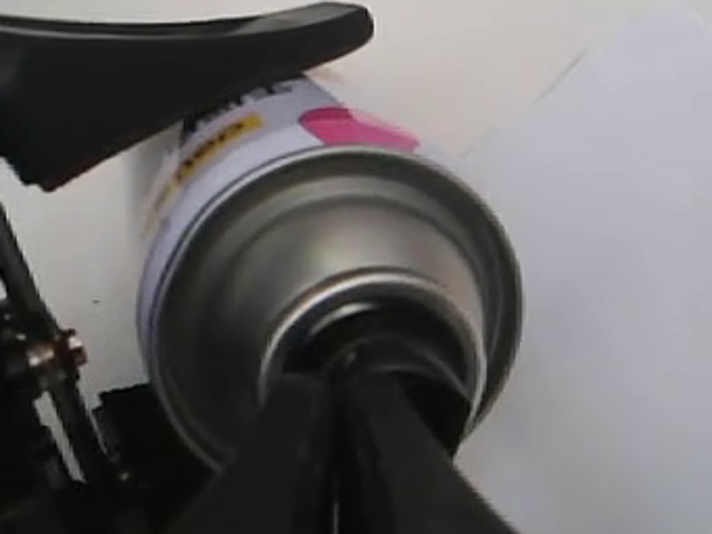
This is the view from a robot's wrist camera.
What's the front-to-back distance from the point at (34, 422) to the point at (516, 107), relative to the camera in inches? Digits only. 5.1
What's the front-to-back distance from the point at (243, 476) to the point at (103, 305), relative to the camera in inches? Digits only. 11.3
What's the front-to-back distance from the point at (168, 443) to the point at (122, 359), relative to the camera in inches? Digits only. 5.6
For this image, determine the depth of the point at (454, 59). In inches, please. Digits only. 13.5
